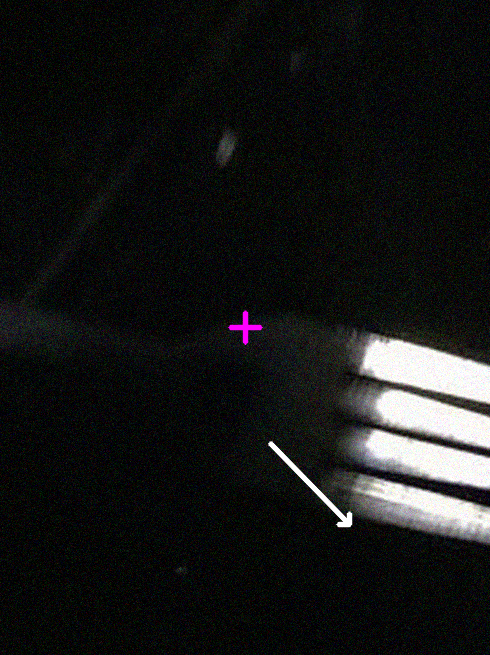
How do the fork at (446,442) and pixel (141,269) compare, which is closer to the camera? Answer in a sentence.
Comparing the fork at (446,442) and pixel (141,269), the smaller distance from the camera belongs to pixel (141,269).
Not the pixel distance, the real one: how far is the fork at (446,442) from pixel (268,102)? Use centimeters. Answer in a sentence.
distance from the fork at (446,442) to pixel (268,102) is roughly 5.8 cm
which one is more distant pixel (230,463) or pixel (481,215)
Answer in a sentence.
For pixel (230,463) versus pixel (481,215), the deeper object is pixel (481,215).
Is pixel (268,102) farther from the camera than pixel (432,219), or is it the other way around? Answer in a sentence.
Between pixel (432,219) and pixel (268,102), the one that lies farther from the camera is pixel (432,219).
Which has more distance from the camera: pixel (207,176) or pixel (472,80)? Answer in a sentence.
Measured from the camera, the farther of pixel (472,80) and pixel (207,176) is pixel (472,80).
